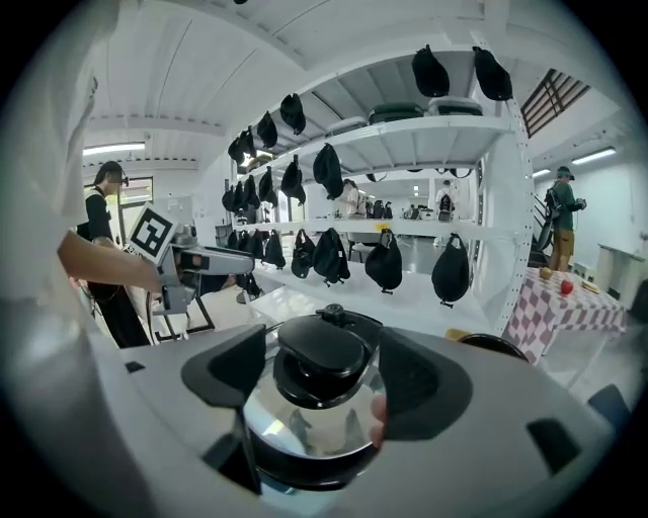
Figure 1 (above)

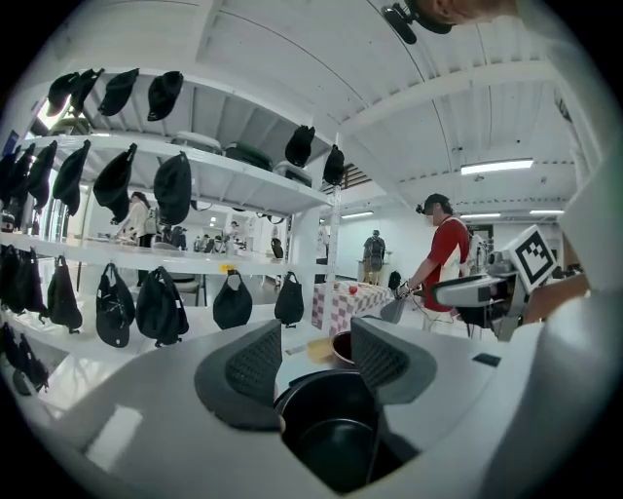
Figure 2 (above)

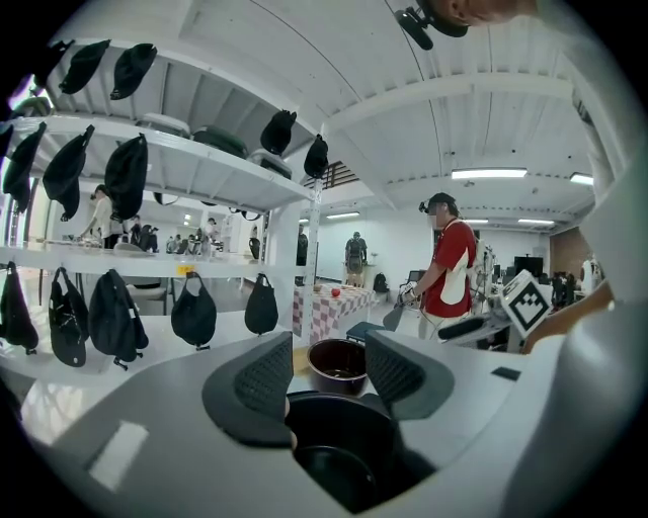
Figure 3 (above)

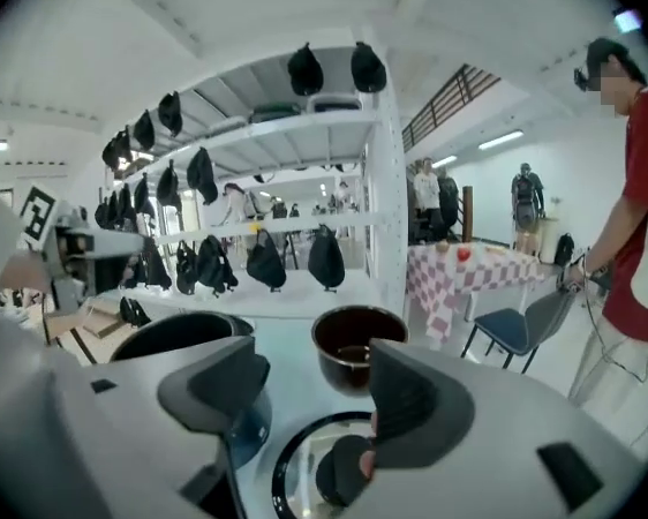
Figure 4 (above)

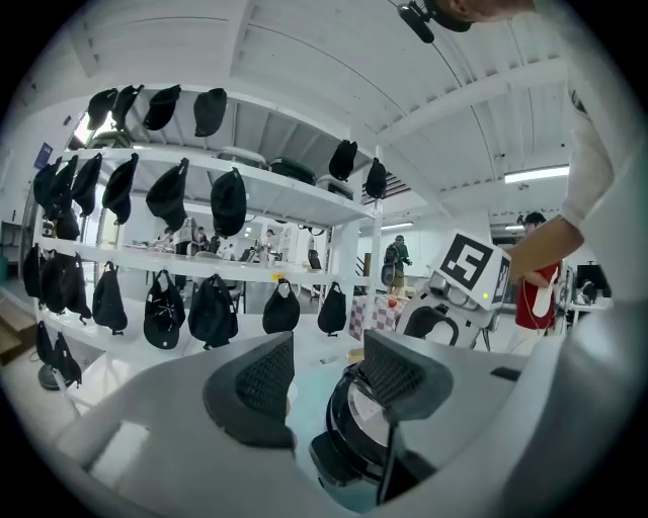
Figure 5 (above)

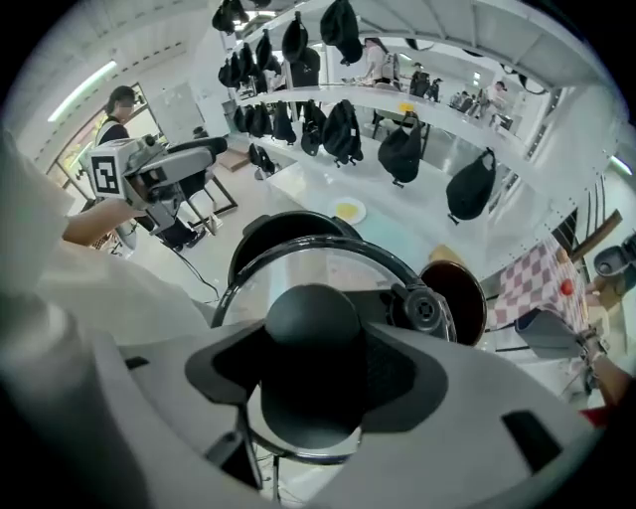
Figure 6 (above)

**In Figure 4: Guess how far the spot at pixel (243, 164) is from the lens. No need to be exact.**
102 cm.

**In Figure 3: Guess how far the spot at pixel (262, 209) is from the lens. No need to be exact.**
117 cm.

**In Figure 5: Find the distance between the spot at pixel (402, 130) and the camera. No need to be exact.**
140 cm.

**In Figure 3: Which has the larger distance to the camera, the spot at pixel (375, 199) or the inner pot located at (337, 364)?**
The spot at pixel (375, 199).

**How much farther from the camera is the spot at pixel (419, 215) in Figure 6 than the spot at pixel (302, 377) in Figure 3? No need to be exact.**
9 cm.

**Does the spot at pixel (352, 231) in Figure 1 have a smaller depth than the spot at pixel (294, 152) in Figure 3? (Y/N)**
Y.

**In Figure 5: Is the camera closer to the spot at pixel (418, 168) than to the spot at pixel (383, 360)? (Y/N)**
N.

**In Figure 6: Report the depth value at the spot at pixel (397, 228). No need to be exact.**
52 cm.

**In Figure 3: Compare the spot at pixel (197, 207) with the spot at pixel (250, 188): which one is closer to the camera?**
The spot at pixel (250, 188).

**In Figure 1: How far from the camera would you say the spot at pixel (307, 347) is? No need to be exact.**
14 cm.

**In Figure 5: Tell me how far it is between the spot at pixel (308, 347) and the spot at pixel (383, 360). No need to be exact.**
78 cm.

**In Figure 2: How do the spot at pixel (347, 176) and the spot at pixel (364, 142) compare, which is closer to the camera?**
The spot at pixel (364, 142).

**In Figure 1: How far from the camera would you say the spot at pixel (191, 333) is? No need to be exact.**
120 cm.

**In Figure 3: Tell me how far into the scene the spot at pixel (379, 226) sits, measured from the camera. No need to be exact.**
430 cm.

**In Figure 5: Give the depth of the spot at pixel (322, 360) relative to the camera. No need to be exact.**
62 cm.

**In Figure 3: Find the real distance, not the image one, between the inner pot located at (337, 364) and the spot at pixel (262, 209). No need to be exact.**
118 cm.

